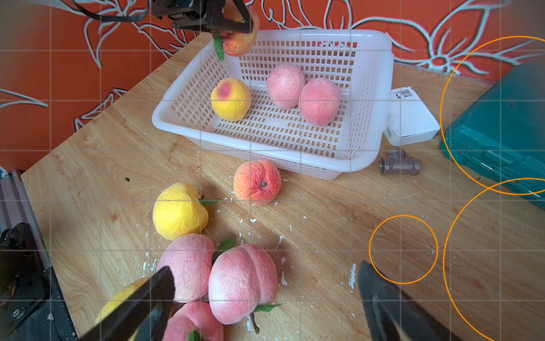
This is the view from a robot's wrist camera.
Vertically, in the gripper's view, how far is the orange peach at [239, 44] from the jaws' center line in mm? up by 114 mm
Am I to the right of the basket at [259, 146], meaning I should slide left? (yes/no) yes
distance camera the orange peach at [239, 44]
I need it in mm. approximately 298 mm
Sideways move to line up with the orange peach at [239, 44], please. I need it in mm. left by 45 mm
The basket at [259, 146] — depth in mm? approximately 246 mm
